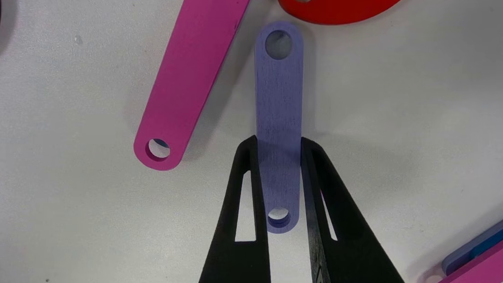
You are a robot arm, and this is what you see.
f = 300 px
Q1. Please tell me how long the purple strip at (x=278, y=112) is. No need to be exact.
A1. The physical length of the purple strip at (x=278, y=112) comes to roughly 3 in.

Q2. what is distance of the pink strip at (x=188, y=83) to the camera
No need to be exact.
A2. The image puts the pink strip at (x=188, y=83) at a depth of 4 in.

Q3. Is the purple strip at (x=278, y=112) small enough across to fit a 1.6 in opening? (Y/N)
A3. Y

